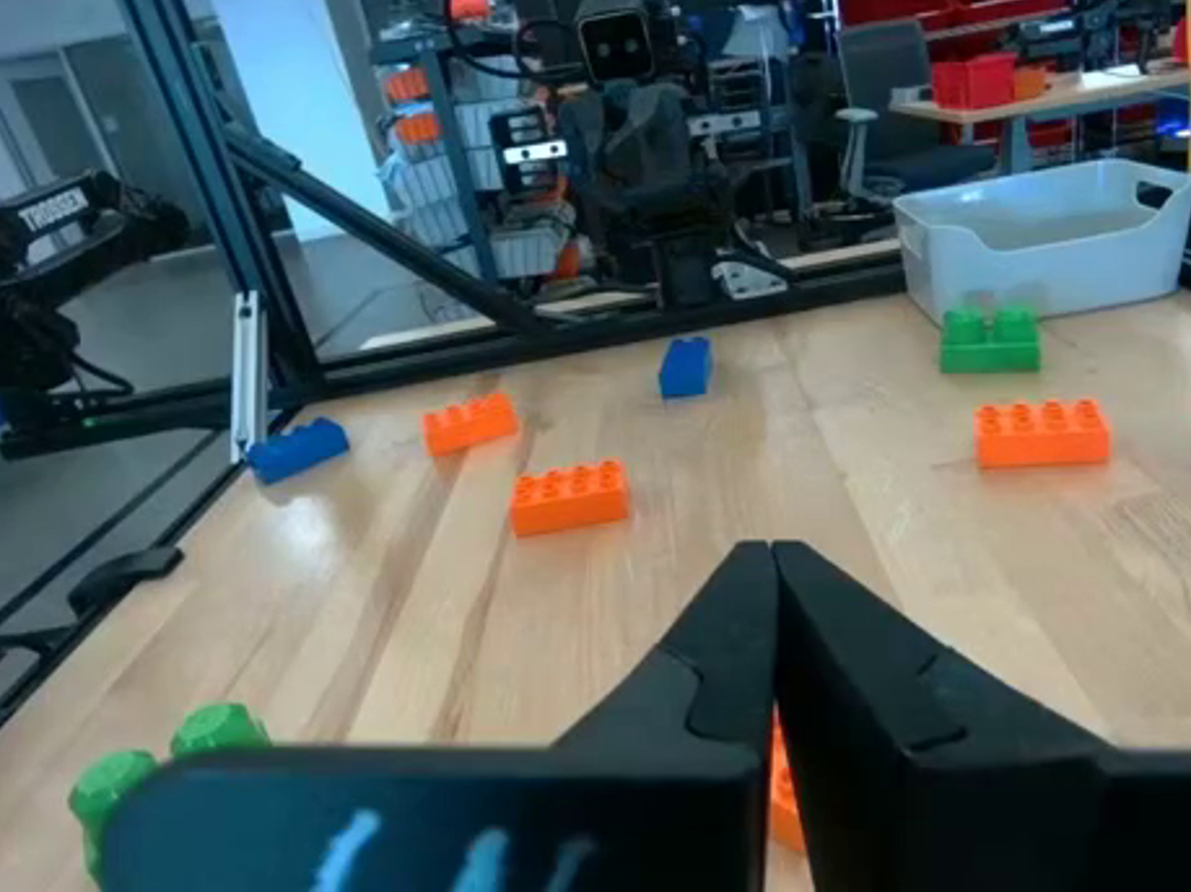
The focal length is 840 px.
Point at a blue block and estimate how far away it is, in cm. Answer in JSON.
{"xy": [299, 449], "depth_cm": 60.0}
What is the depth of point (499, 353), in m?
0.730
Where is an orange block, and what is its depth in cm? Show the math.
Position in the image: (1041, 434)
Edge pixels: (977, 435), (1109, 430)
Size in the image = sqrt((1109 - 977)^2 + (435 - 430)^2) = 132 px
True size ≈ 6.3 cm
Depth = focal length * true size / size in the image = 840 * 6.3 / 132 = 40.1 cm
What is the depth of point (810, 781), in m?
0.083
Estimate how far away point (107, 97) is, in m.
3.959
